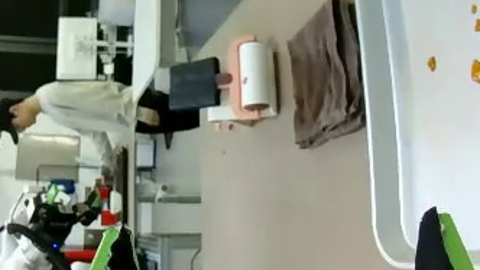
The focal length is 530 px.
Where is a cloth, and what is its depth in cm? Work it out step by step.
Pixel: (326, 45)
Opposite edges: (321, 7), (331, 138)
Apparent size = sqrt((331 - 321)**2 + (138 - 7)**2) = 131 px
Physical size ~ 16.7 cm
Depth = focal length * physical size / apparent size = 530 * 16.7 / 131 = 67.6 cm
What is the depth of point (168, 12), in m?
2.094
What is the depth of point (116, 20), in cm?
550.8
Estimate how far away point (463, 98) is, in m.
0.406
